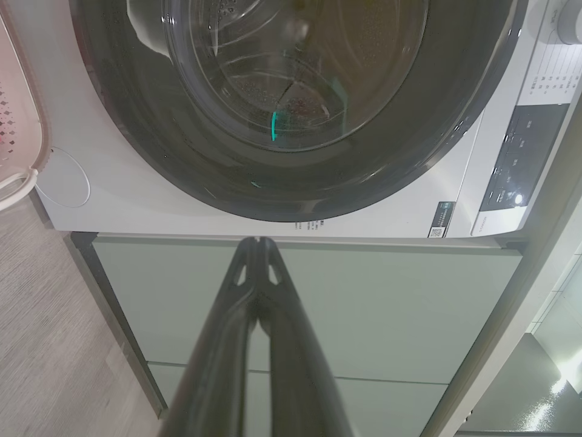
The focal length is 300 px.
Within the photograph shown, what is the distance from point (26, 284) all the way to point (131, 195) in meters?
0.280

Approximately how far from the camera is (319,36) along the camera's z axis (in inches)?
15.54

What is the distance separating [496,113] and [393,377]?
0.645m

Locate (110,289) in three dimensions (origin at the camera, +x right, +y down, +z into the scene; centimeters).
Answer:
(-42.6, 16.8, 66.2)

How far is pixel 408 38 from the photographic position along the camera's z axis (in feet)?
1.220

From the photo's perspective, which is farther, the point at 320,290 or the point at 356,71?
the point at 320,290

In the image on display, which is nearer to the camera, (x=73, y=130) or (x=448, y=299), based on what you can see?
(x=73, y=130)

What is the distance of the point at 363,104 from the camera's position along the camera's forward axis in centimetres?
40.7

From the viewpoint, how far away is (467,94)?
0.364m

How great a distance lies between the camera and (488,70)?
346 mm

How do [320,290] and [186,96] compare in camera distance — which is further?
[320,290]

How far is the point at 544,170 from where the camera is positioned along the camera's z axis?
0.470 meters

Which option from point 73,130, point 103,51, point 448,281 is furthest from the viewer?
point 448,281

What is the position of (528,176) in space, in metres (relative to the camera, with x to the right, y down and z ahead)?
(0.358, -0.062, 0.470)

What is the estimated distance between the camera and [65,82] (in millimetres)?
403

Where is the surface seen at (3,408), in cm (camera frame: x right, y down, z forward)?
(-50.3, 33.4, 44.5)

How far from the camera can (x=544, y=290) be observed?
0.538 meters

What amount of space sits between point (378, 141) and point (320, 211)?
12.2 cm

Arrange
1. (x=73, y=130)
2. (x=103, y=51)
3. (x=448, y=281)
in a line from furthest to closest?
(x=448, y=281) > (x=73, y=130) > (x=103, y=51)

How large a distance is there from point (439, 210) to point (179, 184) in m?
0.403

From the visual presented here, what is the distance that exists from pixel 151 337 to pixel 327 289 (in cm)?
48.0

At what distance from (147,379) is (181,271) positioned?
2.069ft

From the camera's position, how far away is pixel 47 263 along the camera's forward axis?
56.1cm
